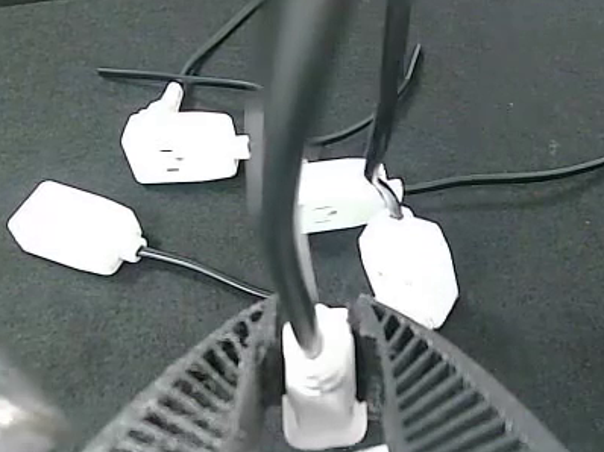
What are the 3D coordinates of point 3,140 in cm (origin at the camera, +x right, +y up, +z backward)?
(-14.0, 4.1, -34.8)

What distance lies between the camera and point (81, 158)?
0.336 meters

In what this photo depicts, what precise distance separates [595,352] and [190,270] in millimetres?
166

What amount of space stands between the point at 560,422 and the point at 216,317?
0.138 metres

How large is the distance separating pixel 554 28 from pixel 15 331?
288 mm

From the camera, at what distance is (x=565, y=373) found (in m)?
0.248

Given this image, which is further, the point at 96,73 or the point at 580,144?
the point at 96,73

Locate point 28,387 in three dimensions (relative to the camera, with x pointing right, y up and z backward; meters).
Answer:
(-0.103, -0.061, -0.276)

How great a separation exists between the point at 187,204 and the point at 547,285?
160 mm

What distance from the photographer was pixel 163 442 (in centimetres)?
10.0

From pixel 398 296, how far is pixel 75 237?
0.449 feet

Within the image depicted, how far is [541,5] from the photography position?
13.90 inches

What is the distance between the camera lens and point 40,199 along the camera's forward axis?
304 millimetres

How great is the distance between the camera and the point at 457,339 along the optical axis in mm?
261

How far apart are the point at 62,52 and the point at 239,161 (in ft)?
0.401

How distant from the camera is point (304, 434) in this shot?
0.432 feet

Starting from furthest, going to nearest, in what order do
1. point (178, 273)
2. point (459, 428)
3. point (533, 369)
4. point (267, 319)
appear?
point (178, 273) > point (533, 369) > point (267, 319) > point (459, 428)

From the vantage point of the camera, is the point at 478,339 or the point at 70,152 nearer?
the point at 478,339

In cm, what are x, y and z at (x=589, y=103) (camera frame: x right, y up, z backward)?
(13.7, 5.9, -31.4)

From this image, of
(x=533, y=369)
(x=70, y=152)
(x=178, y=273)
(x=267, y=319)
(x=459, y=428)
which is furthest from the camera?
(x=70, y=152)

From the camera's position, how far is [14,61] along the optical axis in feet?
1.237

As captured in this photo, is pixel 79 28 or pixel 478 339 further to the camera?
pixel 79 28

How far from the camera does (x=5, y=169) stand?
1.109 feet
